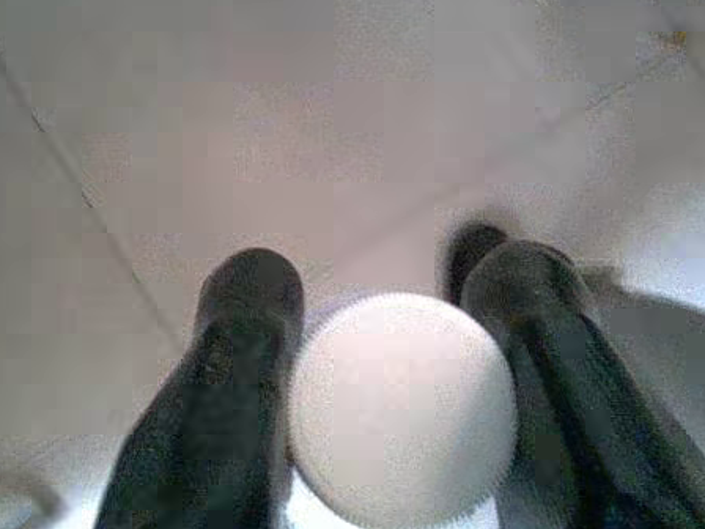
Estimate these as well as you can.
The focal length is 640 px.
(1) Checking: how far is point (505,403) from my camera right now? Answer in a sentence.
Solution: Point (505,403) appears at a camera distance of 7.6 centimetres.
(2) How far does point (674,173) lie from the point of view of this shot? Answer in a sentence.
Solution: The distance from the camera to point (674,173) comes out to 60.5 centimetres.
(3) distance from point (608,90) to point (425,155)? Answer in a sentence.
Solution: The actual distance between point (608,90) and point (425,155) is close to 17.8 centimetres.
